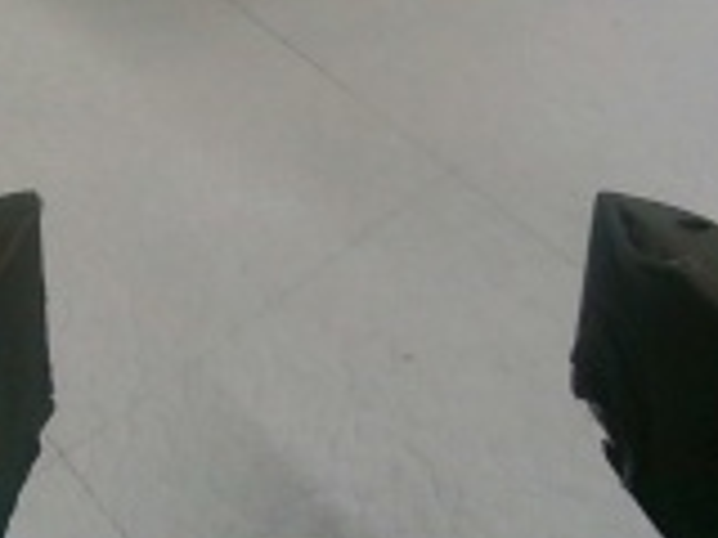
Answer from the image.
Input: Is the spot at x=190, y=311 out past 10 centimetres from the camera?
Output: Yep
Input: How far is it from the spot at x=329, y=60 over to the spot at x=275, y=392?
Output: 8.1 centimetres
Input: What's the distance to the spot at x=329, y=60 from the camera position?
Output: 21.0 centimetres
